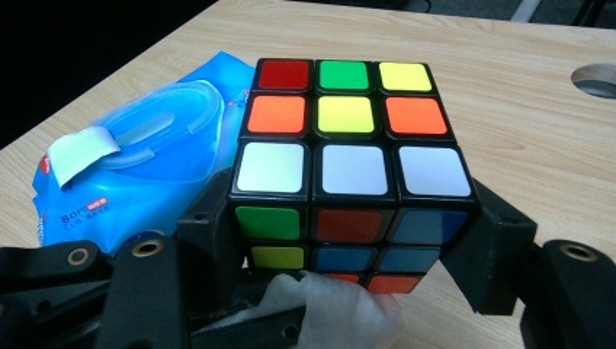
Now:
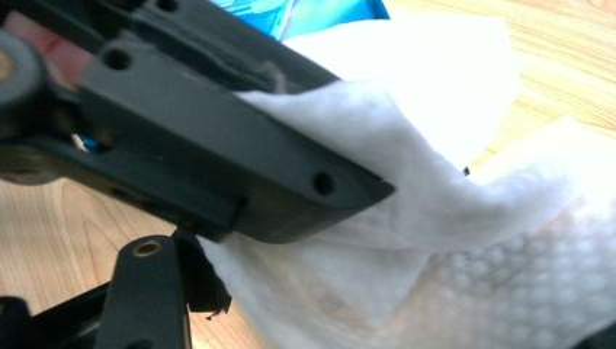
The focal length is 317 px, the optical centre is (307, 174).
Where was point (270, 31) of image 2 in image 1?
[208, 147]
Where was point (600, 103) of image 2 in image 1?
[504, 126]
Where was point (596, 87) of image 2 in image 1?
[499, 111]
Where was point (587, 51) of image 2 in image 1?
[486, 77]
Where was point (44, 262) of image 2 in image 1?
out of view
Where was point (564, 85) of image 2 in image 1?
[473, 114]
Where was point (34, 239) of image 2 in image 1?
out of view
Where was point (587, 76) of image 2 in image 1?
[490, 101]
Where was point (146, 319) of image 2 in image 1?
on the gripper
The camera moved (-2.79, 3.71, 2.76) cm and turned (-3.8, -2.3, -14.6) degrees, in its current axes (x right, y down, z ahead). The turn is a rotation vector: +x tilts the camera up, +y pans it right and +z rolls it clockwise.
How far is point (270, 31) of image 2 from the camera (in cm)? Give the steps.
Match in image 1: (208, 147)
Lens distortion: small
With the camera's turn undone = (208, 147) rotated by (3.8, 2.3, 14.6) degrees = (233, 104)
Disparity in y = 104 - 31 = 73 px
Pixels from centre = 104 - 174 = -70 px
Depth = (focal length * move down - pixels from centre * move ahead) / disparity = (317 * 3.71 - (-70) * 2.76) / 73 = (1176.07 - (-193.2)) / 73 = 1369.27 / 73 = 18.8 cm
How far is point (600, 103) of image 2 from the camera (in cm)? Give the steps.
Match in image 1: (504, 126)
Lens distortion: small
With the camera's turn undone = (504, 126) rotated by (3.8, 2.3, 14.6) degrees = (532, 158)
Disparity in x = 532 - 600 = -68 px
Pixels from centre = 532 - 307 = 225 px
Depth = (focal length * move right - pixels from centre * move ahead) / disparity = (317 * (-2.79) - 225 * 2.76) / (-68) = (-884.43 - 621) / (-68) = -1505.43 / (-68) = 22.1 cm
